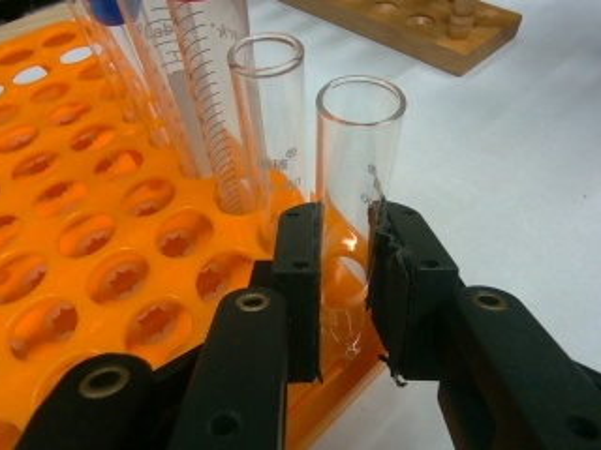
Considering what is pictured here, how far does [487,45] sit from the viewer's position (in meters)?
0.252

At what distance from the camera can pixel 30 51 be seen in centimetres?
21.0

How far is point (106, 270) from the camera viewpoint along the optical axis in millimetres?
121

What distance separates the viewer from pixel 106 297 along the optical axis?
0.384 ft

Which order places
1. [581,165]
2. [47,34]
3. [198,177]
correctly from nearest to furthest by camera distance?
[198,177]
[581,165]
[47,34]

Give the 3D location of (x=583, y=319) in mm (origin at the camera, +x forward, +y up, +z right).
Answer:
(149, -35, 106)

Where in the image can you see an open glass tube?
(359, 177)

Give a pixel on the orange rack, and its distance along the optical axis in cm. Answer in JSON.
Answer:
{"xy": [51, 244], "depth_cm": 12.7}

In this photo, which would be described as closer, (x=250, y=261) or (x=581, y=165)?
(x=250, y=261)

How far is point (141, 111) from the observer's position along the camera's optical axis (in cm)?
14.2

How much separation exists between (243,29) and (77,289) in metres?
0.084

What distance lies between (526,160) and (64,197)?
20.6 centimetres

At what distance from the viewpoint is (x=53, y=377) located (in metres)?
0.101

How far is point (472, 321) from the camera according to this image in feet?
0.208

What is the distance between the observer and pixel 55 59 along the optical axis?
0.659ft

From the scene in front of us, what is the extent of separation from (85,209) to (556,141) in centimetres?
22.0

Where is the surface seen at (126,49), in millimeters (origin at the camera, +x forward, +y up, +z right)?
(121, 52, -51)

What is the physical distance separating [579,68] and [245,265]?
252 mm
